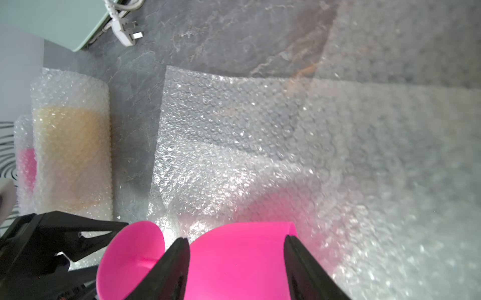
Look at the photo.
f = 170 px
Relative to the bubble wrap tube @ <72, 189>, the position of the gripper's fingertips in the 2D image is lower.
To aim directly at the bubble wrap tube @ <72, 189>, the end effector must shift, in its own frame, down.
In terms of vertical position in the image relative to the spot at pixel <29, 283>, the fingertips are further up.
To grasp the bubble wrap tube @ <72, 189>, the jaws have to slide left.
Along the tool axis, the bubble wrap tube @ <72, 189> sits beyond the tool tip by 16 cm.
